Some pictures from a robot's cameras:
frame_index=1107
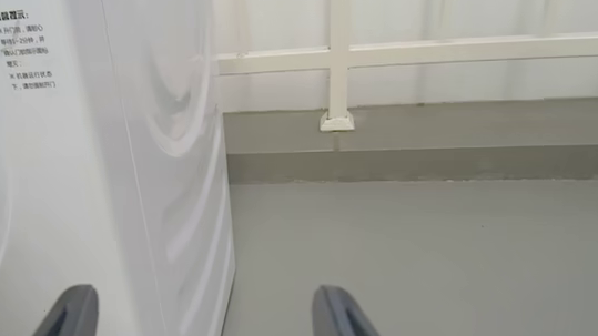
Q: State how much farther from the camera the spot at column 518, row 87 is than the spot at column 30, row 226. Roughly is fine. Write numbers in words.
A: Eighty-eight centimetres.
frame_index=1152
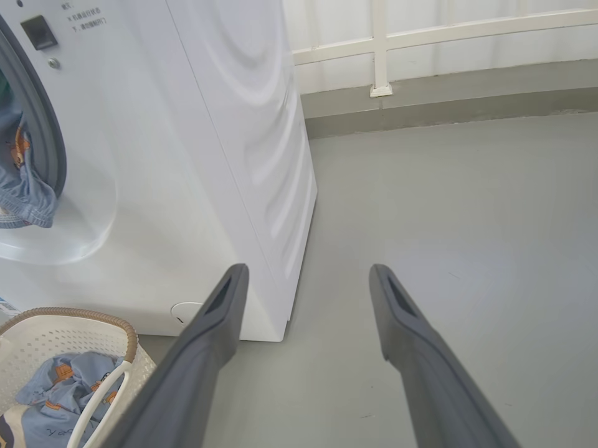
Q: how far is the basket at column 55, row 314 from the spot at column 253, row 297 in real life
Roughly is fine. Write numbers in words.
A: Thirty-two centimetres.
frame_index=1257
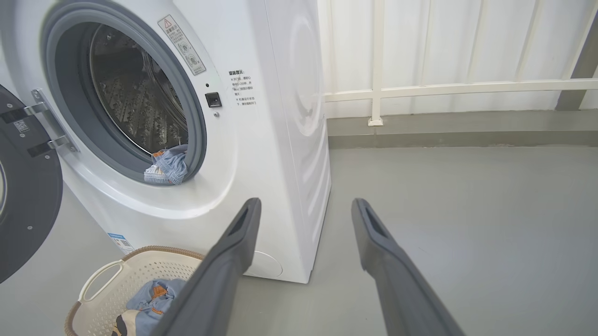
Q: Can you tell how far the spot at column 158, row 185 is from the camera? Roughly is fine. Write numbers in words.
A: Forty-seven centimetres.
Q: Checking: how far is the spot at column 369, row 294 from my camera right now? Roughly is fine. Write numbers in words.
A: Forty-nine centimetres.
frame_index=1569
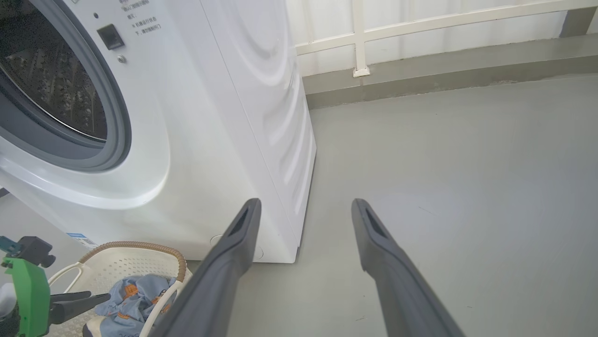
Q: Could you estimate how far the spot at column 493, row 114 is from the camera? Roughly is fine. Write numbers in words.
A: Sixty-six centimetres.
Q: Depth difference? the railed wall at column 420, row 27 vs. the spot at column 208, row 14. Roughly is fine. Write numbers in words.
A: Fifty-eight centimetres.
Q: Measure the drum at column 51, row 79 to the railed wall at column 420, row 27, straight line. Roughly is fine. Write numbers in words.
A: One hundred seven centimetres.
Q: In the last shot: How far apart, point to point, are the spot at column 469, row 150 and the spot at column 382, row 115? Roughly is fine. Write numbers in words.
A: Twenty-nine centimetres.
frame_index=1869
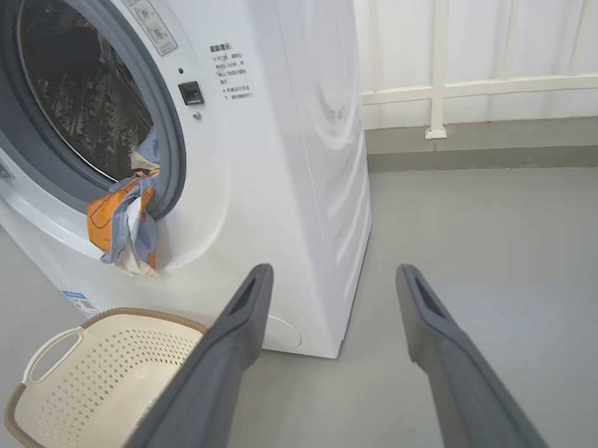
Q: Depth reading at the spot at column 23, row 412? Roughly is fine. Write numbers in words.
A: Forty-four centimetres.
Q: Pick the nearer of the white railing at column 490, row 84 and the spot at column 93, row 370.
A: The spot at column 93, row 370.
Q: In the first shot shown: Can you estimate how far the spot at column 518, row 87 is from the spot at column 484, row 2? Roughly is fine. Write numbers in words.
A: Twenty-two centimetres.
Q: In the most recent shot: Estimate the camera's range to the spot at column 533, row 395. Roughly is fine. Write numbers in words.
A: Forty centimetres.
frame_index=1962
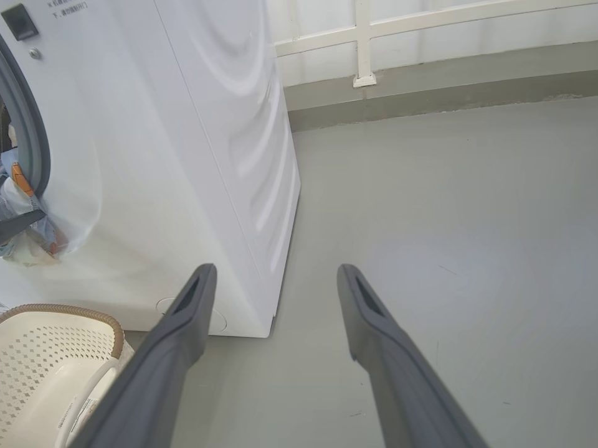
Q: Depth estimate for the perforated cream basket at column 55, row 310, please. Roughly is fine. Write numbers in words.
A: Forty-one centimetres.
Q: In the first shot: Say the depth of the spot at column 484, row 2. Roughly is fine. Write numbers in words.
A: One hundred nine centimetres.
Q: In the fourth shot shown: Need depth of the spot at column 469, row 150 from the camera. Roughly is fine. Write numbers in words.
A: Fifty-eight centimetres.
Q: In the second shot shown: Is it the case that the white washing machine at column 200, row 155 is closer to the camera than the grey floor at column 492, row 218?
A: Yes.
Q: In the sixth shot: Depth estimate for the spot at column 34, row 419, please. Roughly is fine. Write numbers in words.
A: Forty-two centimetres.
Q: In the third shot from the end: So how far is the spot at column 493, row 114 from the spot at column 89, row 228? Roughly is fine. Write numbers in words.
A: One hundred eight centimetres.
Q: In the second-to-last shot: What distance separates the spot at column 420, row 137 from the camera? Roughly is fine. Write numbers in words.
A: Ninety-nine centimetres.
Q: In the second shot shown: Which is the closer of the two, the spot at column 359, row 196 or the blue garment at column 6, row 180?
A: The blue garment at column 6, row 180.
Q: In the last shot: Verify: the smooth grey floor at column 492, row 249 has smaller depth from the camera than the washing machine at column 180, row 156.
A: No.
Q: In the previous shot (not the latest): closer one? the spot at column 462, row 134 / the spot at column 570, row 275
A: The spot at column 570, row 275.
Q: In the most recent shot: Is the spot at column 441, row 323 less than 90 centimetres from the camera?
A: Yes.
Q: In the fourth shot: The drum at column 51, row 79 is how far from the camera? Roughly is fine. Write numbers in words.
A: Forty-six centimetres.
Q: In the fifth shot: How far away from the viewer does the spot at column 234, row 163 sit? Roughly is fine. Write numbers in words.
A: Thirty-two centimetres.
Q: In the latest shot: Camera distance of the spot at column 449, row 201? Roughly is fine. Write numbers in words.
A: Sixty-one centimetres.
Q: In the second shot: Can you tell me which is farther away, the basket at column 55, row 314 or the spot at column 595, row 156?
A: The spot at column 595, row 156.
